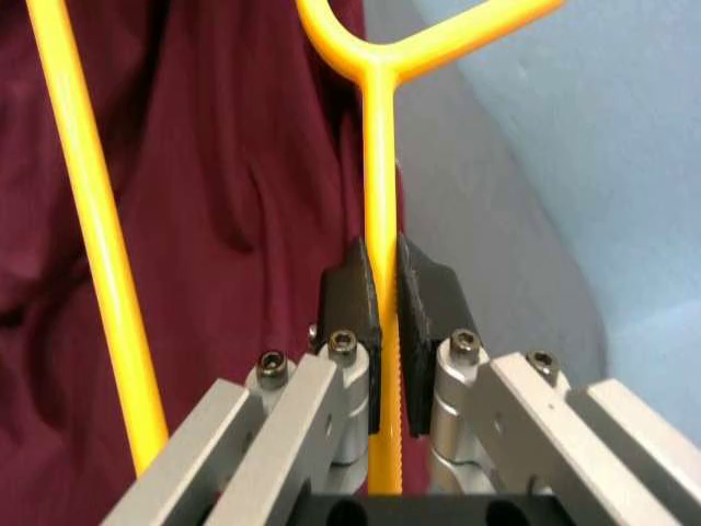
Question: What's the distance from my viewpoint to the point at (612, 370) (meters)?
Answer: Approximately 0.512 meters

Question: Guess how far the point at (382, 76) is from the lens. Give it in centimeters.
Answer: Approximately 12.6 centimeters

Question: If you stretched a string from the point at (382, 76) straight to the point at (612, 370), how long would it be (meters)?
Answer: Approximately 0.562 meters

